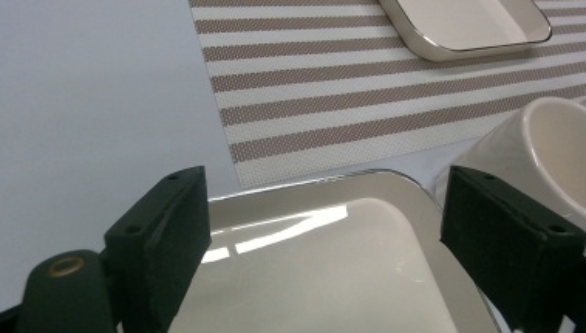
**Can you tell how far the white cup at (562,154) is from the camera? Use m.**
Roughly 0.164 m from the viewpoint.

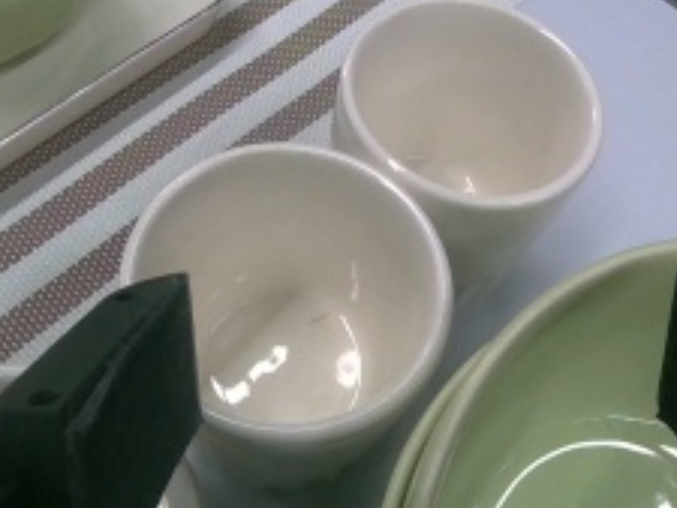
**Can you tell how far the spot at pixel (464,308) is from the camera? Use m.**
Roughly 0.199 m from the viewpoint.

